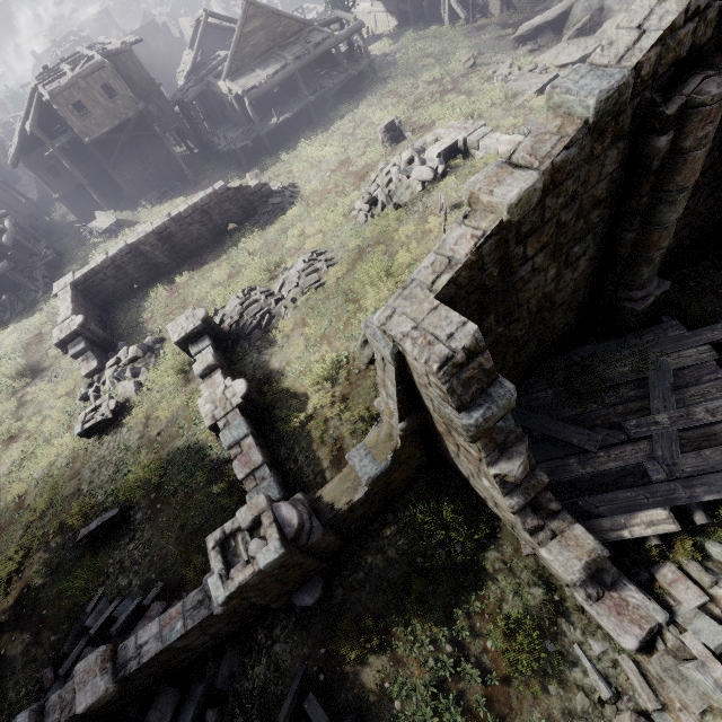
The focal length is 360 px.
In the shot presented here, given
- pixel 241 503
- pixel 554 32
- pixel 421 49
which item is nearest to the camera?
pixel 241 503

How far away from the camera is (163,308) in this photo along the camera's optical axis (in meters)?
19.1

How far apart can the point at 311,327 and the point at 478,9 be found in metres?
38.3

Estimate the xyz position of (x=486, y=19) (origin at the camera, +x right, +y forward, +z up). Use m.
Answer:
(11.16, 32.03, 30.28)

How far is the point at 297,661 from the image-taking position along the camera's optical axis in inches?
292

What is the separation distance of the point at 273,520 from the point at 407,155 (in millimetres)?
15951

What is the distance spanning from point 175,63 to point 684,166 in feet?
237

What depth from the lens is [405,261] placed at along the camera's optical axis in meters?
13.0

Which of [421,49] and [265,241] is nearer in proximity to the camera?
[265,241]

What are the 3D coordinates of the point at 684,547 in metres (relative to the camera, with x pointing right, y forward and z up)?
(5.25, 5.86, -3.03)

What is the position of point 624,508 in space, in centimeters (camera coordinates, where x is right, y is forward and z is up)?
(461, 632, -258)

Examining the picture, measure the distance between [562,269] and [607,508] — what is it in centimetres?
432

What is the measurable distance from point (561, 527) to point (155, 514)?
1105cm

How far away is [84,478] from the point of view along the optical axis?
12.8 metres

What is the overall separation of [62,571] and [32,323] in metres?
17.5

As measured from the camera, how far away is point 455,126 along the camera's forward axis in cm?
1594

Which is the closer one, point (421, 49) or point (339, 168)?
point (339, 168)

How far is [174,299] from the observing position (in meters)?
19.1

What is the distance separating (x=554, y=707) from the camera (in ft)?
18.6

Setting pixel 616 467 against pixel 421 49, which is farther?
pixel 421 49

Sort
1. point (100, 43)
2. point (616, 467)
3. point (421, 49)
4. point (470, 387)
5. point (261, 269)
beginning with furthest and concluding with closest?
1. point (100, 43)
2. point (421, 49)
3. point (261, 269)
4. point (616, 467)
5. point (470, 387)

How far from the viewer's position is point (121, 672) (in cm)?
647

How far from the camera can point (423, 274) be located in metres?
5.06
